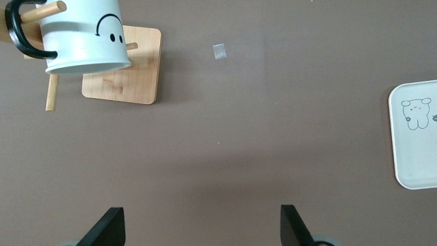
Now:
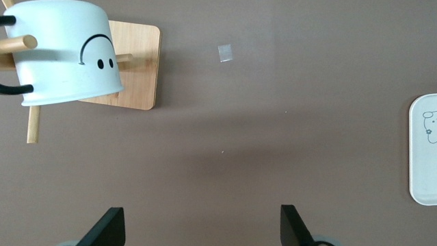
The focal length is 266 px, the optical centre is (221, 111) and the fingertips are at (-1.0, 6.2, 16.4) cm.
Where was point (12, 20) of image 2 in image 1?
out of view
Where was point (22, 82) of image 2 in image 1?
[49, 49]
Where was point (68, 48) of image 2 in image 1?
[87, 21]
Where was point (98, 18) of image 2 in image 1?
[111, 1]
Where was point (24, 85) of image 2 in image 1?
[50, 51]
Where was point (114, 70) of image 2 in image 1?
[123, 46]
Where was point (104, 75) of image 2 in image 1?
[115, 47]
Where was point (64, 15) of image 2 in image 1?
out of view
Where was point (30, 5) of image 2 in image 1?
out of view
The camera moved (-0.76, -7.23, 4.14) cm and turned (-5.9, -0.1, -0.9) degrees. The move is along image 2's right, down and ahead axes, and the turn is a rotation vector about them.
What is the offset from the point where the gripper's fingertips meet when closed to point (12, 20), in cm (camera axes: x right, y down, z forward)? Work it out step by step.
Same point in image 1: out of view, so can't triangulate
Depth by eye: about 21.9 cm
Right of the camera: about -17.4 cm
Down from the camera: about -7.6 cm
From the fingertips = (right, down, depth) - fingertips = (-17.4, -7.6, 21.9) - (-1.0, 6.2, 16.4) = (-16.4, -13.8, 5.5) cm
Is that point where the fingertips would close? no
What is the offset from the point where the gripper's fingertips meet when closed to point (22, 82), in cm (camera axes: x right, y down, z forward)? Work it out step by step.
Same point in image 1: (49, 49)
Lens distortion: small
With the camera's turn undone = (49, 49) rotated by (5.9, 0.1, 0.9) degrees = (46, 17)
Disparity in y = 17 - 82 = -65 px
Pixels from centre = 17 - 111 = -94 px
Depth = (focal length * move down - pixels from centre * move ahead) / disparity = (266 * (-7.23) - (-94) * 4.14) / (-65) = (-1923.18 - (-389.16)) / (-65) = -1534.02 / (-65) = 23.6 cm
Right of the camera = (x - centre x) * depth / focal length = (22 - 221) * 23.6 / 266 = -17.7 cm
Down from the camera = (y - centre y) * depth / focal length = (82 - 111) * 23.6 / 266 = -2.6 cm
From the fingertips = (right, down, depth) - fingertips = (-17.7, -2.6, 23.6) - (-1.0, 6.2, 16.4) = (-16.7, -8.8, 7.2) cm
Is that point where the fingertips would close? no
